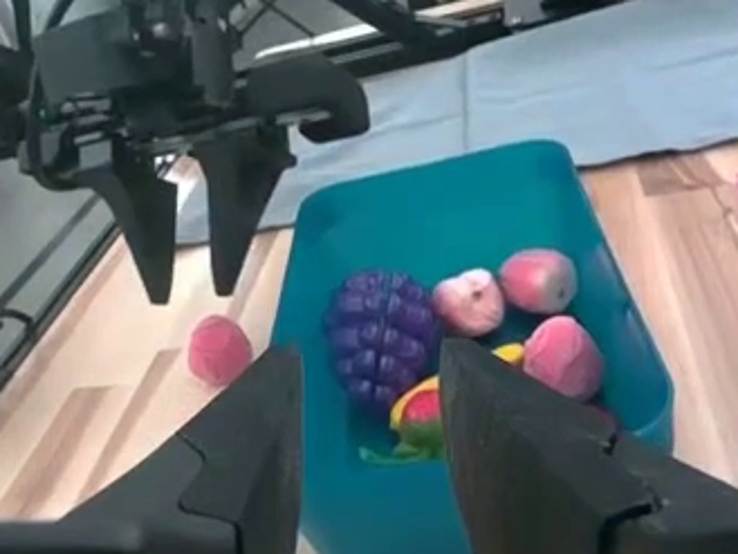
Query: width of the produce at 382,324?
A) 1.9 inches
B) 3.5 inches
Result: A
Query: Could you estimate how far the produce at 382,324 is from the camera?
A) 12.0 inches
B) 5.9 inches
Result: A
